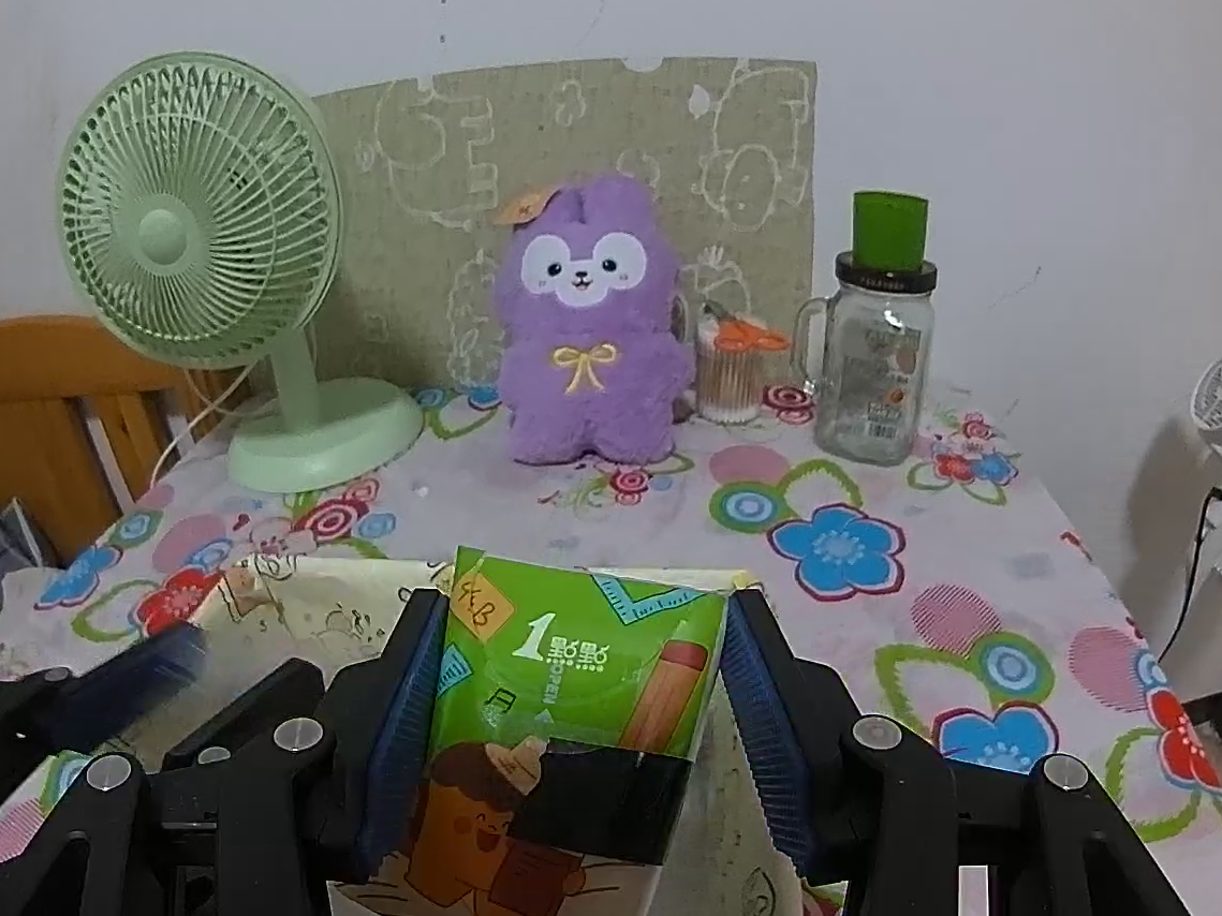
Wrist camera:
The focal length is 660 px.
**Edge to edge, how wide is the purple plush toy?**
Approx. 12.3 centimetres

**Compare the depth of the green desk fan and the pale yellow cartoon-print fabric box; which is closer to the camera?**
The pale yellow cartoon-print fabric box

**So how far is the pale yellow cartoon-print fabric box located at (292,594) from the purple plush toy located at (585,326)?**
Approx. 27.9 centimetres

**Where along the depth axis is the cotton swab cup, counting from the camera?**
Approx. 49.1 centimetres

